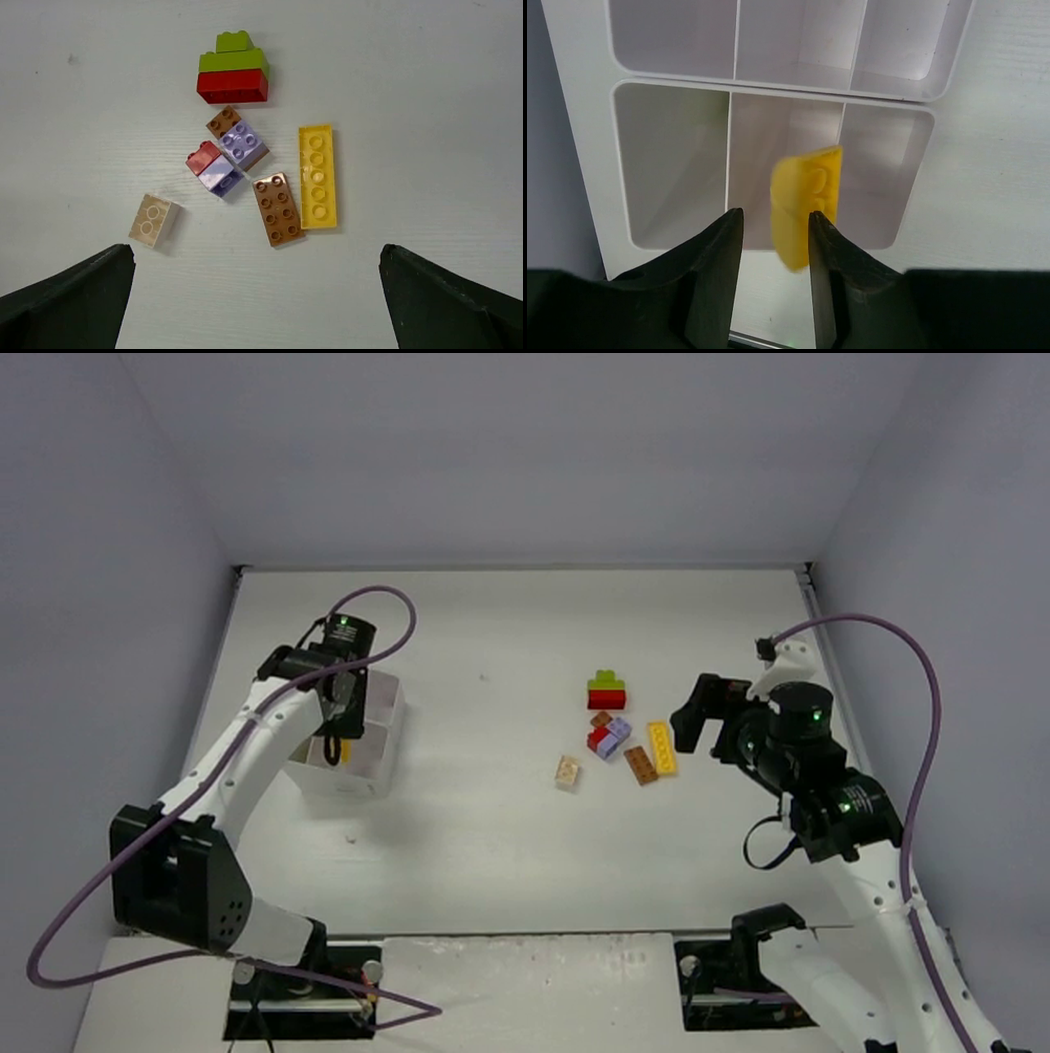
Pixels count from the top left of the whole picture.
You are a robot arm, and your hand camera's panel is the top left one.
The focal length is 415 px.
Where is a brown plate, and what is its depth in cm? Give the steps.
Location: (278, 210)
Edges: (268, 177), (288, 241)
Size in the image = √((288 - 268)² + (241 - 177)²) = 67 px
Physical size ≈ 6.2 cm
Distance = focal length × physical size / size in the image = 415 × 6.2 / 67 = 38.4 cm
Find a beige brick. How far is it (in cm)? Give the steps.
Location: (154, 220)
Edges: (144, 244), (163, 199)
Size in the image = √((163 - 144)² + (244 - 199)²) = 49 px
Physical size ≈ 4.5 cm
Distance = focal length × physical size / size in the image = 415 × 4.5 / 49 = 38.1 cm
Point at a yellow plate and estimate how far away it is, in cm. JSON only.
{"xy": [318, 176], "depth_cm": 37.4}
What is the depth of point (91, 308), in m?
0.115
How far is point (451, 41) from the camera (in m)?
0.371
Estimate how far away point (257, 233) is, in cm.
38.4
